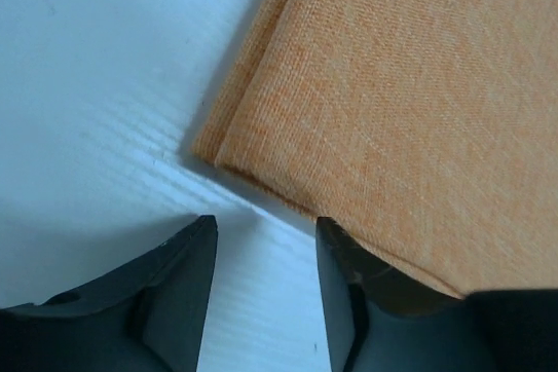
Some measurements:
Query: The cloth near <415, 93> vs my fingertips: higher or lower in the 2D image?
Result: higher
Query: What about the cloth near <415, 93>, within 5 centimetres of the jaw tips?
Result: no
